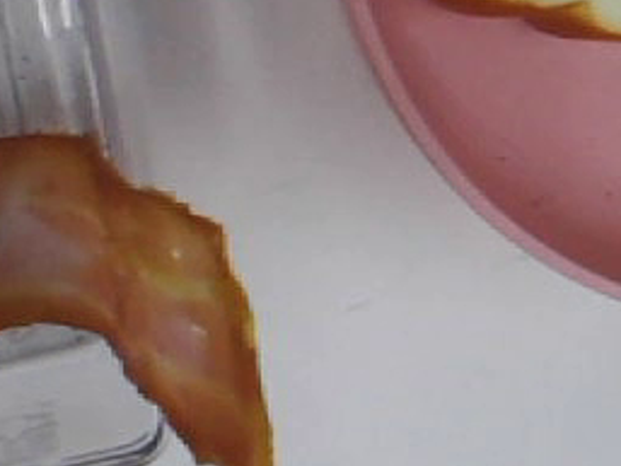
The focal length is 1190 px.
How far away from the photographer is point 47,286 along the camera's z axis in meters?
0.245

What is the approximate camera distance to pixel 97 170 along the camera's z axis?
0.673 feet

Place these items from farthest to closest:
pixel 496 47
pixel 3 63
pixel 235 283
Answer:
pixel 496 47 → pixel 3 63 → pixel 235 283

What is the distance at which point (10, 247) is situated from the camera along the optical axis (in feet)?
0.791

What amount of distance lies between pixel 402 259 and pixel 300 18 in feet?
0.194

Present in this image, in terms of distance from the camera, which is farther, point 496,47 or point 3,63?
point 496,47

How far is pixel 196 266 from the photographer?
0.173 m

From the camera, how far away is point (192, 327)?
180 millimetres

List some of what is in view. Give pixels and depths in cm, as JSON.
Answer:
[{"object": "bacon strip", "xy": [68, 276], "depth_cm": 24.2}]

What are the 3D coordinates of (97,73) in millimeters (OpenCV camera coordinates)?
(-44, -33, 246)

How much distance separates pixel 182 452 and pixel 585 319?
3.87 inches

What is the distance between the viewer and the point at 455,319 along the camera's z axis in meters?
0.281

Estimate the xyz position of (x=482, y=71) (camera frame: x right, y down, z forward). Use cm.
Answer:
(3.5, -3.4, 26.0)

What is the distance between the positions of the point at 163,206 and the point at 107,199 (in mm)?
28

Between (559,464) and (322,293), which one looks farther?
(559,464)

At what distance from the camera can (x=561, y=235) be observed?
26.0 cm

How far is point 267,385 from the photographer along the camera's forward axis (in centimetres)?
27.3

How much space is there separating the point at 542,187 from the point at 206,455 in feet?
0.372
